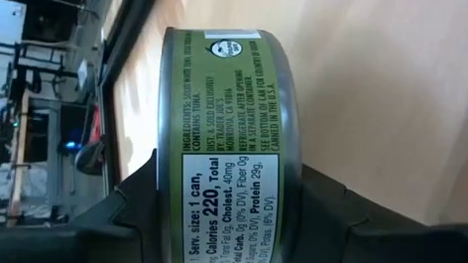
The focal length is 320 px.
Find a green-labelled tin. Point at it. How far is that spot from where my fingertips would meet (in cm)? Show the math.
Where the fingertips would meet: pixel (218, 165), depth ≈ 11.0 cm
Green-labelled tin: pixel (227, 146), depth ≈ 7.7 cm
Ahead = object depth - fingertip depth = 7.7 - 11.0 = -3.3 cm
Right of the fingertips ≈ -0.1 cm
Down from the fingertips ≈ -1.0 cm
Straight-line distance = √(ahead² + right² + down²) = √((-3.3)² + (-0.1)² + (-1.0)²) = 3.4 cm
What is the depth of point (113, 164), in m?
0.493
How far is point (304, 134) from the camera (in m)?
0.134
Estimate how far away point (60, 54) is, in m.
4.493
